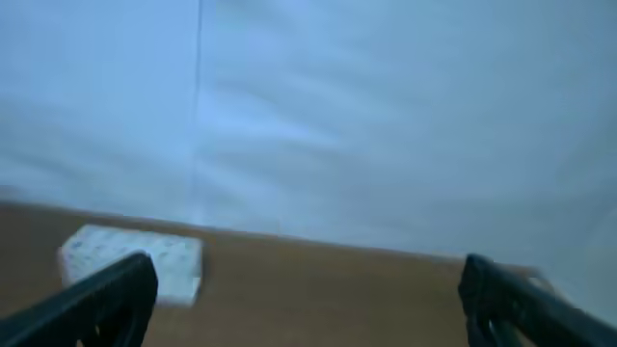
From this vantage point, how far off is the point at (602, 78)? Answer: Roughly 51.6 cm
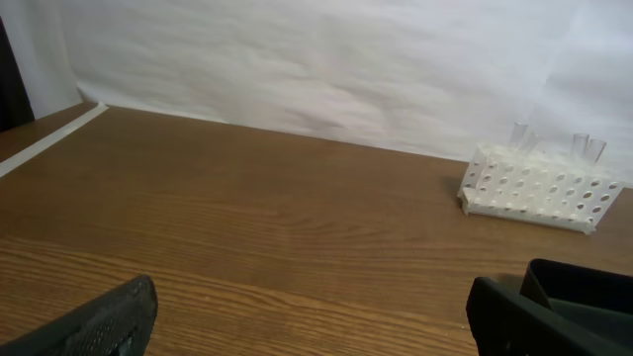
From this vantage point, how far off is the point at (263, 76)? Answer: Roughly 60.5 cm
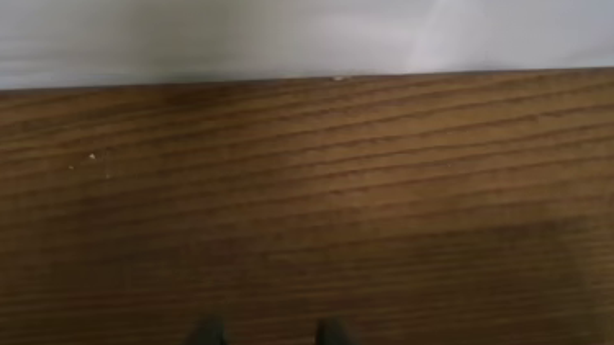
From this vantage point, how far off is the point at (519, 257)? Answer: Roughly 22.9 cm
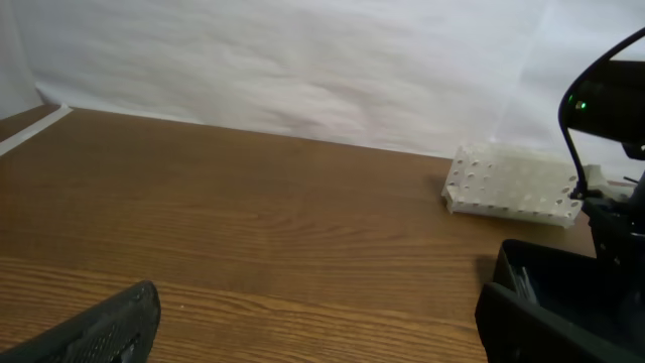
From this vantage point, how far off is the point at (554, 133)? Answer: Roughly 59.6 cm
